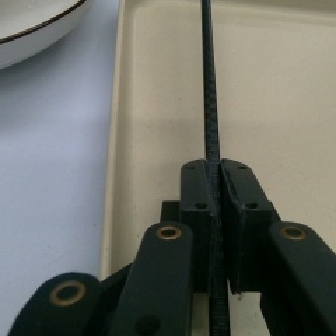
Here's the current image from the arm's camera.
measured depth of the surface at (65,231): 10.6 centimeters
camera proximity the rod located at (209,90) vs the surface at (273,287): the surface at (273,287)
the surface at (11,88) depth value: 14.0 centimeters
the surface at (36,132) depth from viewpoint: 12.8 centimeters
